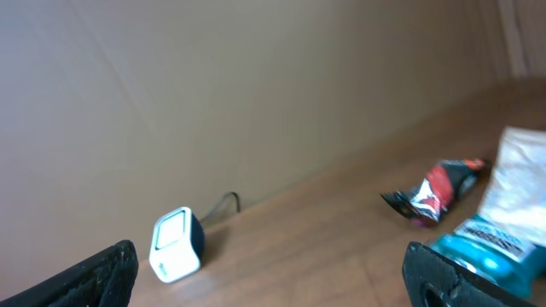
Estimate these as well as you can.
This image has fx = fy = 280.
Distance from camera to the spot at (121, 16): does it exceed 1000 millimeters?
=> no
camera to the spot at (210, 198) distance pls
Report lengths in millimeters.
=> About 664 millimeters.
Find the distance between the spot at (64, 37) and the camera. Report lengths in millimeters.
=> Roughly 546 millimeters from the viewpoint.
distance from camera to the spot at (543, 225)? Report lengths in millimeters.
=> 227 millimeters or so.
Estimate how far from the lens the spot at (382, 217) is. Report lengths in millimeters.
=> Looks like 409 millimeters.
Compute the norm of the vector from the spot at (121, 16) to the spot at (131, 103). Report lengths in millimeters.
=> Close to 171 millimeters.
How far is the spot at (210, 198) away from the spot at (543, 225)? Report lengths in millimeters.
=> The distance is about 575 millimeters.
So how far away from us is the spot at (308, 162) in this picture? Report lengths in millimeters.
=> Its depth is about 648 millimeters.
